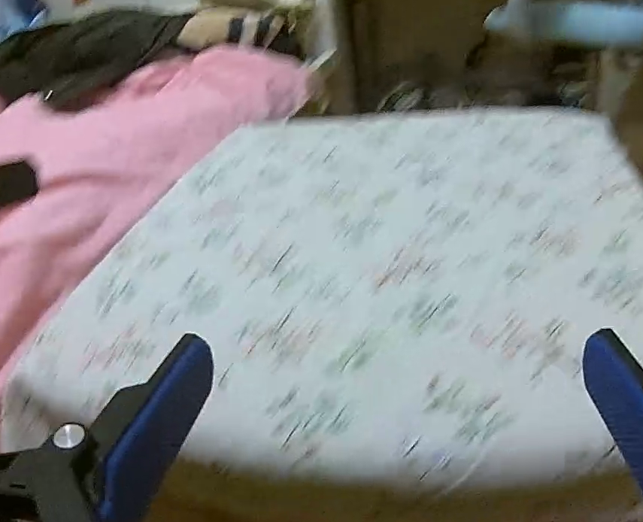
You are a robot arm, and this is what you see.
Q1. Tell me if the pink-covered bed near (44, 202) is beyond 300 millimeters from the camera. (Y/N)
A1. Y

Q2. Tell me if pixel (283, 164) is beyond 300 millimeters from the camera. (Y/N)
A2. Y

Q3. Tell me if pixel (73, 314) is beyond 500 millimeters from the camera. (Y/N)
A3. N

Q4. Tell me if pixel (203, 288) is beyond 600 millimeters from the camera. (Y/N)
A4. N

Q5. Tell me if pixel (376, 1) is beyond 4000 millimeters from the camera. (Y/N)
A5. N

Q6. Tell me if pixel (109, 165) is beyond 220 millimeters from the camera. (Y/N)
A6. Y

